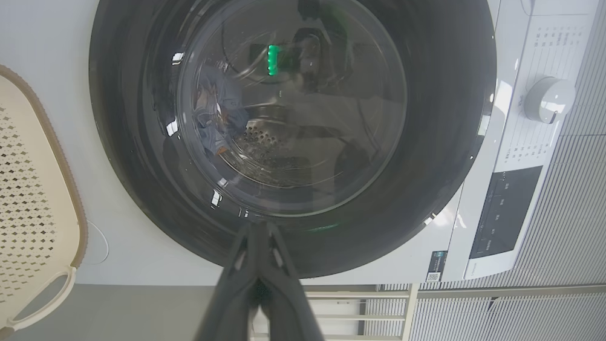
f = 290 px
Input: how wide the round knob located at (550, 98) is?
Output: approx. 54 millimetres
Input: Measure the washing machine located at (292, 97) to the round knob located at (550, 98), straight line.
Output: approx. 320 millimetres
